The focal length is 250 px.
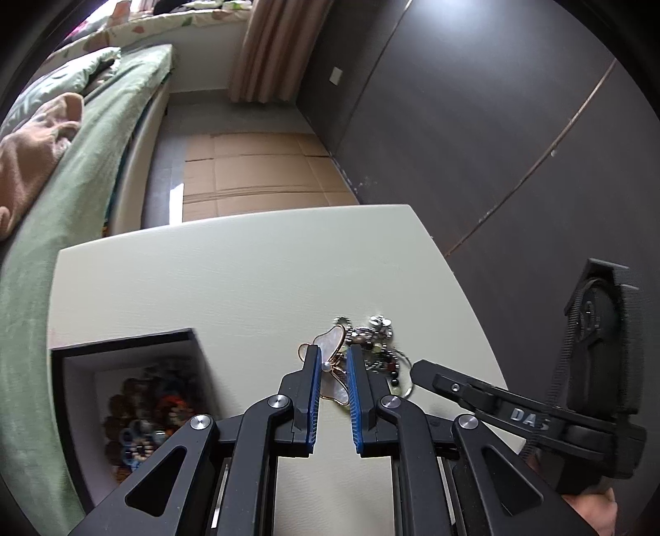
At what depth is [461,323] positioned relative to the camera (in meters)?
0.257

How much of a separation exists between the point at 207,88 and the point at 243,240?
1571 millimetres

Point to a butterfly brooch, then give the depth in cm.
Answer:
[330,342], 14.1 cm

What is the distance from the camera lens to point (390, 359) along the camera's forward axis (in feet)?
0.685

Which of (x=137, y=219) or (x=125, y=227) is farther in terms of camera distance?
(x=137, y=219)

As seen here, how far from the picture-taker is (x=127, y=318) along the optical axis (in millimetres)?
152

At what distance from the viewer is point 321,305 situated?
0.217 metres

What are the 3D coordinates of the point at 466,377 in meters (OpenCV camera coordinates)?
(0.085, 0.057, 0.136)

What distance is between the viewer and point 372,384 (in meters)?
0.088

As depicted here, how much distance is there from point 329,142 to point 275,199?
0.506 meters

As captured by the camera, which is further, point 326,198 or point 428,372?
point 326,198

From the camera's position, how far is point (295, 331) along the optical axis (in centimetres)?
19.8

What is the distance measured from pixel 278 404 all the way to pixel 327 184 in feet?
3.427

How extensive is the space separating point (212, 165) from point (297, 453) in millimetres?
1086

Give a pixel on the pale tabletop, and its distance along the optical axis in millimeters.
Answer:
(256, 271), 212 millimeters

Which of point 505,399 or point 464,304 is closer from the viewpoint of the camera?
point 505,399

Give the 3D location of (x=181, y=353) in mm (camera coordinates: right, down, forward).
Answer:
(-89, 40, 128)

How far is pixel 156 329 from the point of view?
6.24 inches

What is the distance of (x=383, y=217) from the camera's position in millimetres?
300
